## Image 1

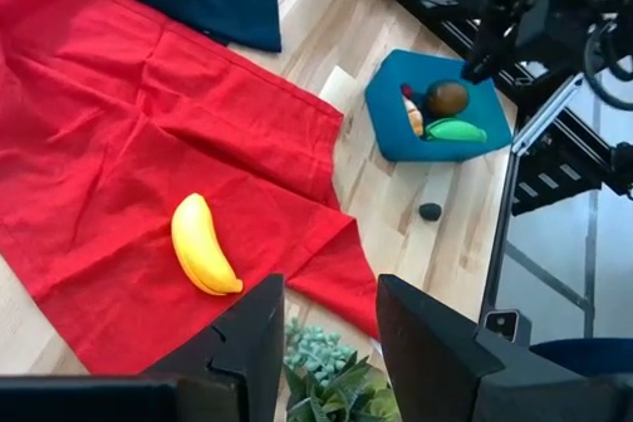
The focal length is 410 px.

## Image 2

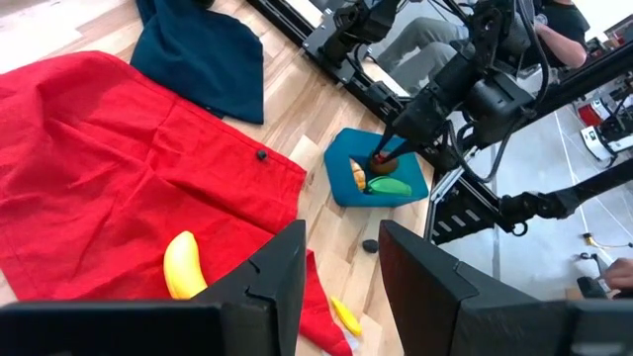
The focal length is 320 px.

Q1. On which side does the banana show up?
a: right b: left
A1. b

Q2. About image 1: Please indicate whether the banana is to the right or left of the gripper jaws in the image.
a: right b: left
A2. b

